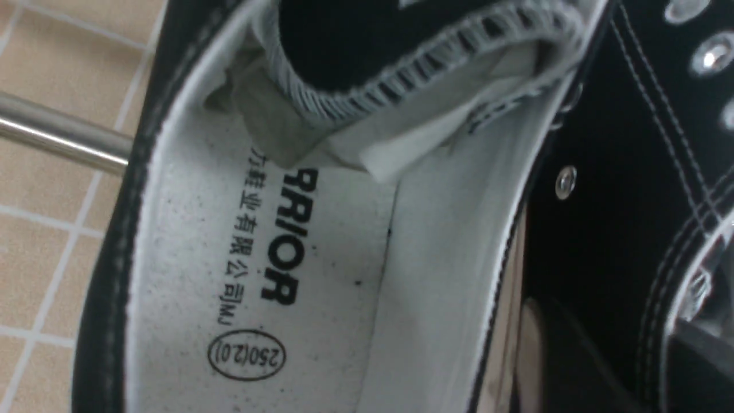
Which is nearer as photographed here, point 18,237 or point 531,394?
point 531,394

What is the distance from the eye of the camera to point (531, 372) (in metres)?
0.087

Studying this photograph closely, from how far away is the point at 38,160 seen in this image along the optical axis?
194mm

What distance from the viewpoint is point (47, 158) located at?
0.196m

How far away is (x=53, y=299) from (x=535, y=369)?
0.171 meters

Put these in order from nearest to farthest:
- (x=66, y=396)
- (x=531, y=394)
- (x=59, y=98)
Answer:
1. (x=531, y=394)
2. (x=66, y=396)
3. (x=59, y=98)

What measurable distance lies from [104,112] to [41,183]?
0.036 meters

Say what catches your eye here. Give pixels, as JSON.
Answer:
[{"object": "rack bar", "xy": [58, 135]}]

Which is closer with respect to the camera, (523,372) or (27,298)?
(523,372)

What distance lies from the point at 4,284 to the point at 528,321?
0.177 meters

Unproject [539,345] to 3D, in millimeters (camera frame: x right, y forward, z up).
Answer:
(29, 95, -23)

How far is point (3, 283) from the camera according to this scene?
7.11 inches

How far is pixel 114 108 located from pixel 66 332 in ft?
0.288

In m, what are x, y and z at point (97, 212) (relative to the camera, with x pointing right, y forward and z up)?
(-0.106, 0.197, 0.001)

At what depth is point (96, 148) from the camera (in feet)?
0.455

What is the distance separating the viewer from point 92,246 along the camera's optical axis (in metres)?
0.193

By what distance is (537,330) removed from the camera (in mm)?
99

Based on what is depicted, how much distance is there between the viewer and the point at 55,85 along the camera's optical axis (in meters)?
0.203
